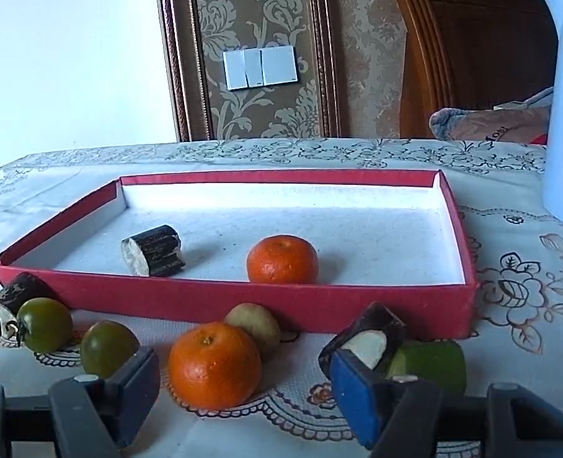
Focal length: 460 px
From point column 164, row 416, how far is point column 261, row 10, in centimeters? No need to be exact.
97 cm.
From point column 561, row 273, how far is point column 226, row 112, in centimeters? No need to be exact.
86 cm.
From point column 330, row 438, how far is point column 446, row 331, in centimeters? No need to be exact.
9 cm.
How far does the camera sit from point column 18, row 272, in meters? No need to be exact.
0.27 m.
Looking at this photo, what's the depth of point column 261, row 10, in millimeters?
974 mm.
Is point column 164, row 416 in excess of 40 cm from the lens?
No.
